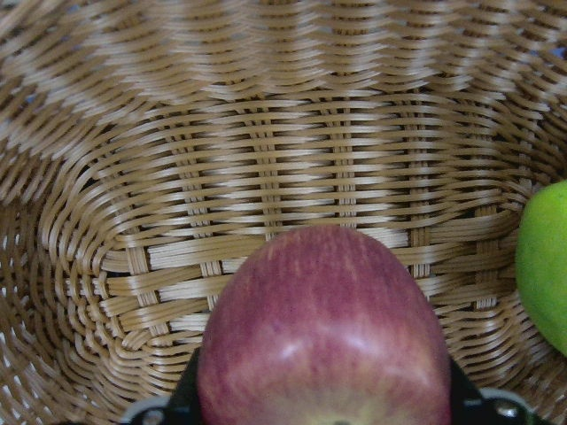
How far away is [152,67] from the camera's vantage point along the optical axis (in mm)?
157

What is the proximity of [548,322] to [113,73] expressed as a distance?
195 millimetres

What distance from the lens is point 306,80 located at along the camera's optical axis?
177 millimetres

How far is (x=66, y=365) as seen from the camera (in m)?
0.196

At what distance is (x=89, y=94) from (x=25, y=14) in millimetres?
41

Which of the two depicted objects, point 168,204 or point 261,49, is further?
point 168,204

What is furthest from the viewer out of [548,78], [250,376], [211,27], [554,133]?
[554,133]

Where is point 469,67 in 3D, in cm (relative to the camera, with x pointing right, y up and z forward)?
(7.8, 6.2, 17.5)

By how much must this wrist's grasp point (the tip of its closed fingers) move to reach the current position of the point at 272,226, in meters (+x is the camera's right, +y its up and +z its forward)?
(-0.018, 0.051, 0.028)

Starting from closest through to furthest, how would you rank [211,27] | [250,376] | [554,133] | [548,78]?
[250,376], [211,27], [548,78], [554,133]

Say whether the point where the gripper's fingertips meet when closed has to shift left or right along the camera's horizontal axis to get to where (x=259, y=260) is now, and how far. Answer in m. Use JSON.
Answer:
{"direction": "left", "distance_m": 0.021}

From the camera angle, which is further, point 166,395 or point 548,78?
point 166,395

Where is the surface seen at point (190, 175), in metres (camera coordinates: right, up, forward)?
(-0.042, 0.016, 0.183)

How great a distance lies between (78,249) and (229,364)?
0.350 feet

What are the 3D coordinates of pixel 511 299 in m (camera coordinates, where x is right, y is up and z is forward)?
(0.114, -0.044, 0.207)

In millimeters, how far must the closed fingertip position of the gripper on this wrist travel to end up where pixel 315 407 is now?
42

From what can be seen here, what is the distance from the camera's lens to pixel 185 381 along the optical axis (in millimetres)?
125

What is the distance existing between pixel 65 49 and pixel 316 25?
0.285ft

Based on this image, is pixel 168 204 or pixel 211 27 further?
pixel 168 204

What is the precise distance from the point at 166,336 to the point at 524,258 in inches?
6.32

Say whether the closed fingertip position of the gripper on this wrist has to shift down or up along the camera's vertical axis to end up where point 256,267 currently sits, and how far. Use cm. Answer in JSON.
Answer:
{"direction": "up", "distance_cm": 3.9}

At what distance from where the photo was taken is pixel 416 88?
0.186m

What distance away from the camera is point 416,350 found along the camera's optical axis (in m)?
0.117

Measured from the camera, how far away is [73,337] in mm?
193

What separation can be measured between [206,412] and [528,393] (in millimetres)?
182

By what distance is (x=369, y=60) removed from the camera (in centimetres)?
16.9

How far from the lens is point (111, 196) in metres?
0.183
